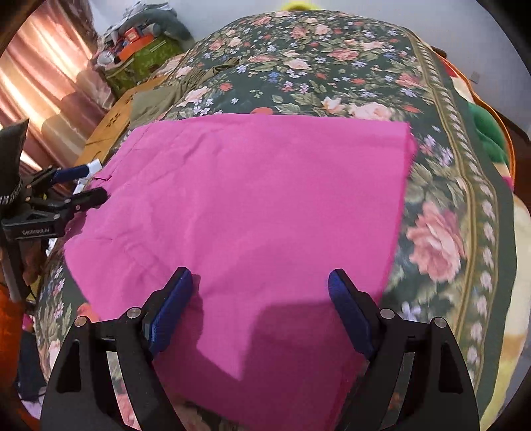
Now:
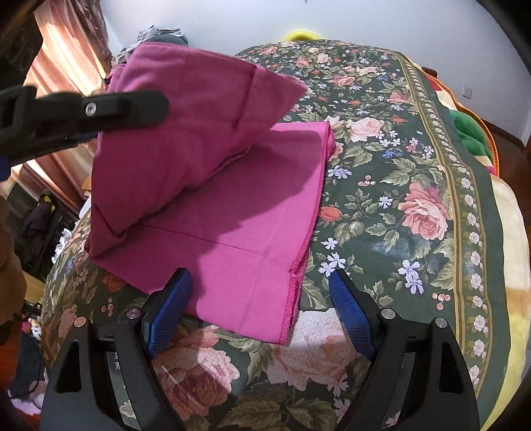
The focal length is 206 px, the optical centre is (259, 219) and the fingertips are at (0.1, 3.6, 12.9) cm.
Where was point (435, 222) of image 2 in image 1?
[447, 259]
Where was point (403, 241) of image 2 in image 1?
[407, 280]
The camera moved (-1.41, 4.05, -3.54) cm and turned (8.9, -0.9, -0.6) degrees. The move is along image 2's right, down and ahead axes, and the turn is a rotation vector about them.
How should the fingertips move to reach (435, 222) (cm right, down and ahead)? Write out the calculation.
In image 1: (447, 259)
Lens distortion: too large to triangulate
Estimated depth ≈ 12.3 cm
Right of the camera ≈ 14.5 cm
Down from the camera ≈ 0.3 cm
Offset = (right, down, depth) − fingertips = (14.5, 0.3, 12.3) − (0.1, 3.6, 12.9) = (14.4, -3.3, -0.6) cm
Between the fingers? no
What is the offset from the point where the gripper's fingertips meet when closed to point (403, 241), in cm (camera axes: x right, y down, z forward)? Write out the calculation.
In image 1: (407, 280)
Lens distortion: too large to triangulate
Estimated depth ≈ 13.3 cm
Right of the camera ≈ 11.4 cm
Down from the camera ≈ 1.7 cm
Offset = (right, down, depth) − fingertips = (11.4, 1.7, 13.3) − (0.1, 3.6, 12.9) = (11.3, -1.9, 0.4) cm
Between the fingers? no
